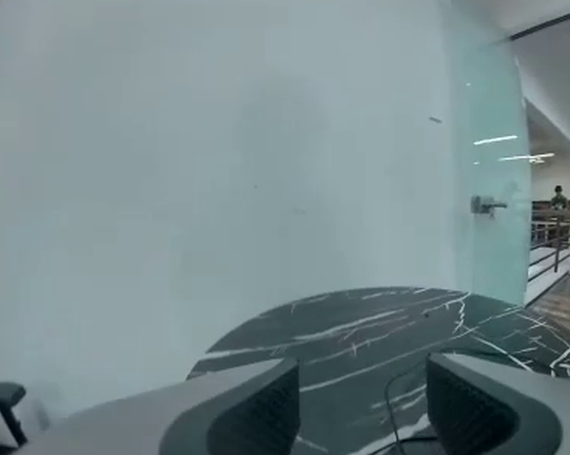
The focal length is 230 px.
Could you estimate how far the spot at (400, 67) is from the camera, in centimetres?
83.9
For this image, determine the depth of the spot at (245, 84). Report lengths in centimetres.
71.8
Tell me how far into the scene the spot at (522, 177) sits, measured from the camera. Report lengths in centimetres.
101.6
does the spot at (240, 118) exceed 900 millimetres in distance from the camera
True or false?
False.
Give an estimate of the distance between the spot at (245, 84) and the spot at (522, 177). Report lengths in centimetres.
169.6
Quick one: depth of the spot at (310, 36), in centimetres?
75.2
